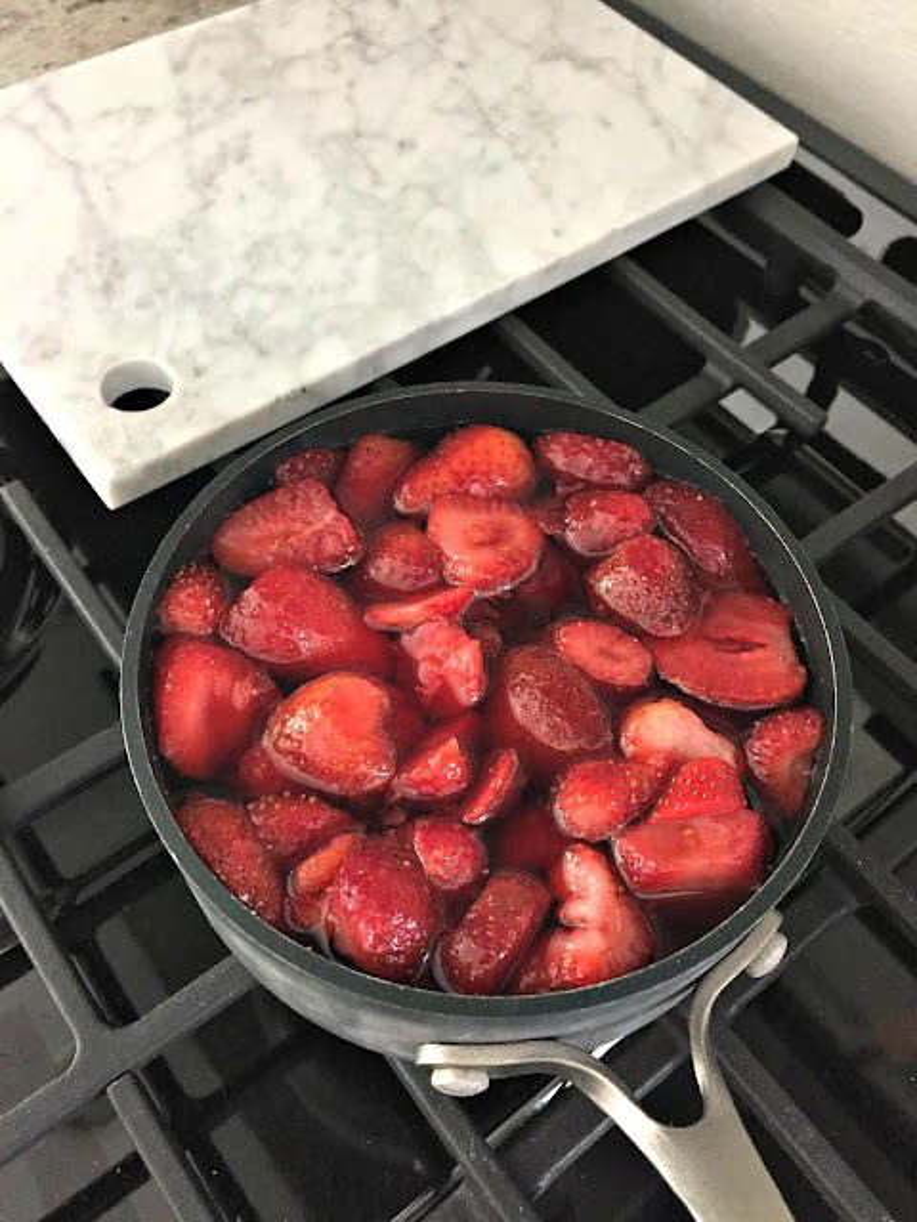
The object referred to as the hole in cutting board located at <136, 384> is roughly 25 mm long.
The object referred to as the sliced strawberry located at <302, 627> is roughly 44 mm long.
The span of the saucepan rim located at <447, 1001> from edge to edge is 169 mm.
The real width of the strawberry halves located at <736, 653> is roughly 30 mm.
